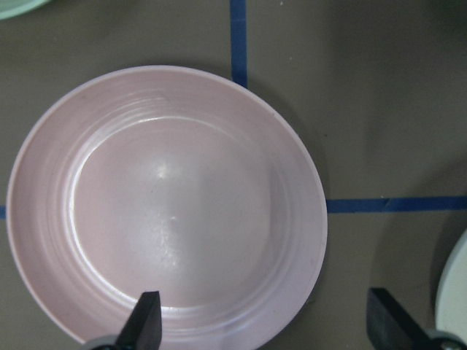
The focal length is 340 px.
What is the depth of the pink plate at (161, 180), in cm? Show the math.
Physical size ≈ 21.3 cm
Opposite edges: (8, 208), (325, 208)
Size in pixels = 325 - 8 = 317 px
Distance from the camera = focal length · physical size / size in pixels = 340 · 21.3 / 317 = 22.8 cm
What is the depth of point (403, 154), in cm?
22.4
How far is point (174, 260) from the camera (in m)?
0.250
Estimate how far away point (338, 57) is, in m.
0.213
